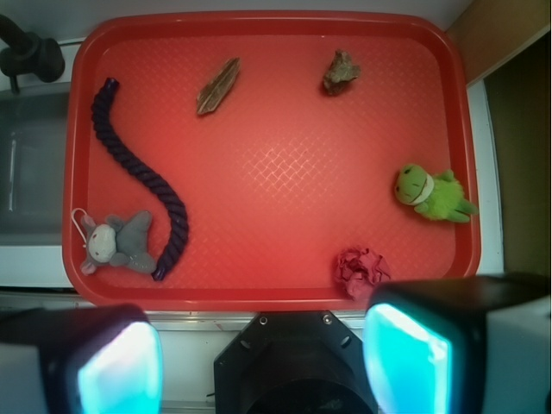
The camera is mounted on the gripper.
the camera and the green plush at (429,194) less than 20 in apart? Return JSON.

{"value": true}

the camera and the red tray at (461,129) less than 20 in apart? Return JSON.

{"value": true}

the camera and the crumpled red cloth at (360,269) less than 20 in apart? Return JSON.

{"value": true}

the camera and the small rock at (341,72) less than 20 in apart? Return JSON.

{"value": true}

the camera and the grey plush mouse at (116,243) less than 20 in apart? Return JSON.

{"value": true}

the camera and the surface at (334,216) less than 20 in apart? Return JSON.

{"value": true}

